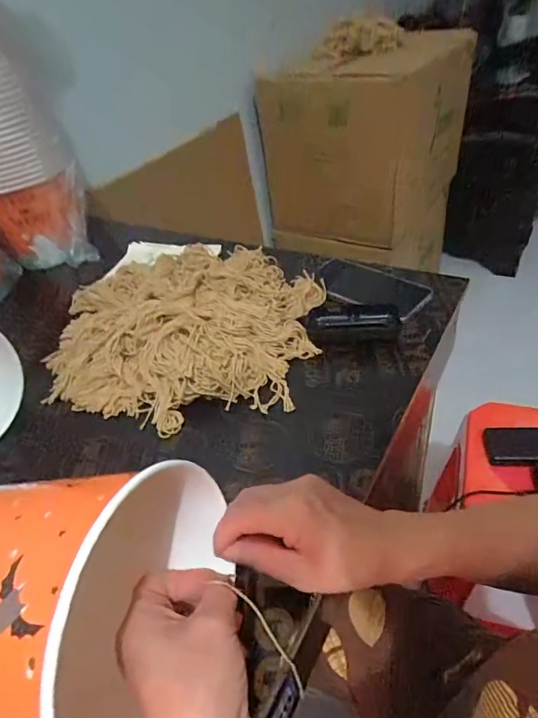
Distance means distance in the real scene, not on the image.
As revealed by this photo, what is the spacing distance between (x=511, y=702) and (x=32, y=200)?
80.6 cm

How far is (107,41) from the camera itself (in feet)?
2.063

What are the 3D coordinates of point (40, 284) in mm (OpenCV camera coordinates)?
(-361, -114, 726)

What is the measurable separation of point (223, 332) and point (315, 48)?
0.270m

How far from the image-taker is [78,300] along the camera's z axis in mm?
647

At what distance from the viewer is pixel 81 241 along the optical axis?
728 millimetres

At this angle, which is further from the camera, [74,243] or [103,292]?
[74,243]

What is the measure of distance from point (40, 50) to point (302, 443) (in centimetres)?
72.1

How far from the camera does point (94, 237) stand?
3.089 feet

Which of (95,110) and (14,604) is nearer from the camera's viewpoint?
(14,604)

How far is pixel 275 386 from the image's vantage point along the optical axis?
1.549ft

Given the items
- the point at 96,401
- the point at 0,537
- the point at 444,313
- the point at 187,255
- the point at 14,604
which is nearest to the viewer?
the point at 14,604

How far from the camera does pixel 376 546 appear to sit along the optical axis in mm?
271

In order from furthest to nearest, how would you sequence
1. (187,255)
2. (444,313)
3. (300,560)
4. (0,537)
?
1. (187,255)
2. (444,313)
3. (300,560)
4. (0,537)

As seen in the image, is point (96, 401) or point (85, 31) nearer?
point (96, 401)

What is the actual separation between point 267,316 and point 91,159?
1.916 feet

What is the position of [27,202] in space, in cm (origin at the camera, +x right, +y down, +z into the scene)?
(-36.0, -23.0, 70.0)

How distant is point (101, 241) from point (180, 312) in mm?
520

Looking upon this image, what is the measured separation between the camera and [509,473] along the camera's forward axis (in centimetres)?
71.5

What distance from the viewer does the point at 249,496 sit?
30.3cm

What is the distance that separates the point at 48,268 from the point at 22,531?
0.623m

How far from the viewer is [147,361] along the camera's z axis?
1.605 ft

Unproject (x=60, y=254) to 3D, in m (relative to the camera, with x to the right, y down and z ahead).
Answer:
(-0.330, -0.163, 0.733)
